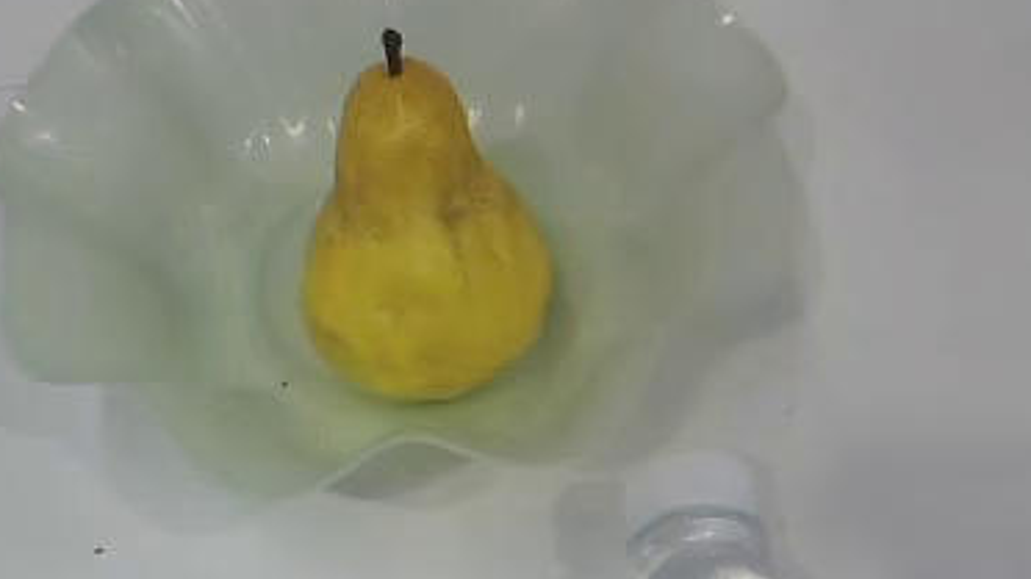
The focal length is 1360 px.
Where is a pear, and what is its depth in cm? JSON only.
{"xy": [428, 281], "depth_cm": 34.1}
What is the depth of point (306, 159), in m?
0.44
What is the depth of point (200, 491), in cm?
38.0
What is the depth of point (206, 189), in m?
0.42
